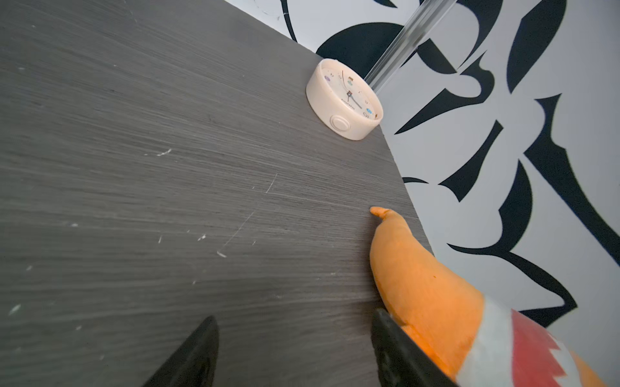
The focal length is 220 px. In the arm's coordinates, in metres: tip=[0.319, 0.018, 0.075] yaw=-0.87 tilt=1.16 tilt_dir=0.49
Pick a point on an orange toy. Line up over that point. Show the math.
Orange toy: at (483, 343)
Where the gripper would land: (261, 334)
Offset right in the picture ≈ 0.123 m
Offset up in the picture ≈ -0.003 m
Picture right, in the arm's axes = (cos(yaw), sin(yaw)) = (cos(-0.87), sin(-0.87)) = (0.645, -0.764)
Picture up, in the arm's axes = (-sin(yaw), cos(yaw)) = (0.764, 0.645)
Move = offset right * picture right + offset up * picture up = 0.123 * (0.645, -0.764) + (-0.003) * (0.764, 0.645) = (0.077, -0.096) m
New position = tip + move = (0.319, 0.018) + (0.077, -0.096) = (0.396, -0.078) m
Distance to move = sqrt(0.077^2 + (-0.096)^2) = 0.123 m
Lined up before moving (within 0.02 m)? 0.123 >= 0.02, so no
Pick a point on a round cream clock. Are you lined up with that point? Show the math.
Round cream clock: at (343, 100)
Where the gripper would land: (261, 334)
Offset right in the picture ≈ 0.073 m
Offset up in the picture ≈ 0.264 m
Picture right, in the arm's axes = (cos(yaw), sin(yaw)) = (cos(-0.87), sin(-0.87)) = (0.645, -0.764)
Picture up, in the arm's axes = (-sin(yaw), cos(yaw)) = (0.764, 0.645)
Move = offset right * picture right + offset up * picture up = 0.073 * (0.645, -0.764) + 0.264 * (0.764, 0.645) = (0.249, 0.115) m
New position = tip + move = (0.319, 0.018) + (0.249, 0.115) = (0.568, 0.133) m
Distance to move = sqrt(0.249^2 + 0.115^2) = 0.274 m
Lined up (within 0.02 m)? 0.274 >= 0.02, so no
